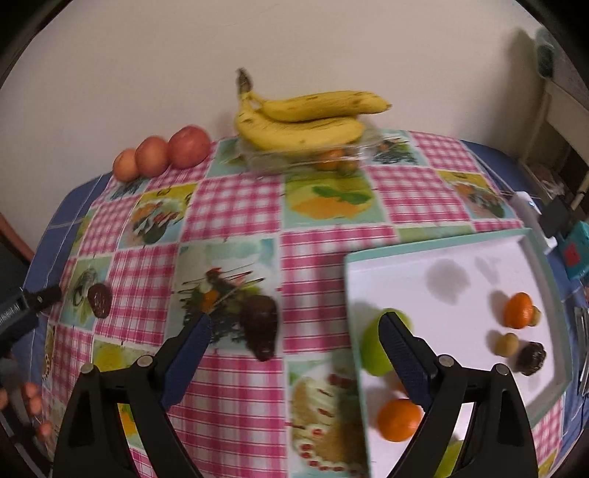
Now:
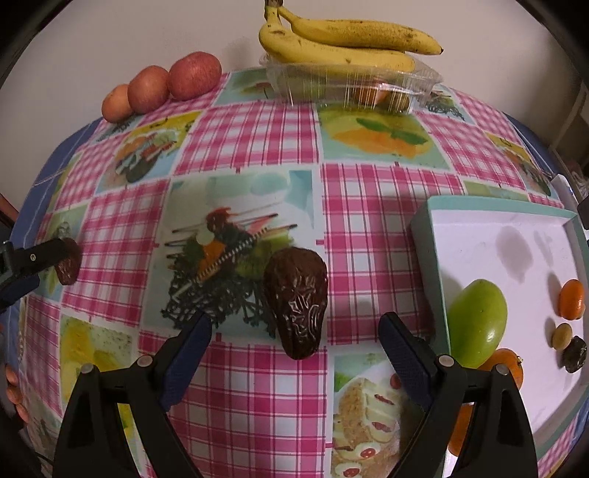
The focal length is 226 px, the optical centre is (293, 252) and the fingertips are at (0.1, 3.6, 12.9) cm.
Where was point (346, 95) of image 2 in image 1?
[305, 167]
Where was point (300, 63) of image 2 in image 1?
[265, 151]
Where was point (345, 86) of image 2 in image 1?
[302, 163]
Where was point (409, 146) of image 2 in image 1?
[353, 206]
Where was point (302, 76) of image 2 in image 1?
[270, 156]
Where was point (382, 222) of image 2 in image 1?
[323, 272]
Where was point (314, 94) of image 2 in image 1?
[281, 169]
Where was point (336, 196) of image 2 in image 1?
[291, 256]
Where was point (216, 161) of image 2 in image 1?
[210, 232]
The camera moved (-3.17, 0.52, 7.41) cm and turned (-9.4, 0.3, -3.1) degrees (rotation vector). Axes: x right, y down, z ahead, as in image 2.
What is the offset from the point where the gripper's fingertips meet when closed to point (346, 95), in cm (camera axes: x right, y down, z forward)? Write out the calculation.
In image 1: (305, 167)
Lens distortion: too large to triangulate
Estimated depth ≈ 18.2 cm
Right of the camera ≈ 5.4 cm
Down from the camera ≈ -15.8 cm
From the fingertips = (right, down, depth) - fingertips = (5.4, -15.8, 18.2) - (0.1, 3.6, 12.9) = (5.3, -19.4, 5.3) cm
Between the fingers? no
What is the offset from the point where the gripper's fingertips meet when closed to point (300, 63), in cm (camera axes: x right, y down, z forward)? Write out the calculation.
In image 1: (265, 151)
Lens distortion: too large to triangulate
Estimated depth ≈ 14.7 cm
Right of the camera ≈ 0.7 cm
Down from the camera ≈ -16.7 cm
From the fingertips = (right, down, depth) - fingertips = (0.7, -16.7, 14.7) - (0.1, 3.6, 12.9) = (0.6, -20.3, 1.8) cm
Between the fingers? no
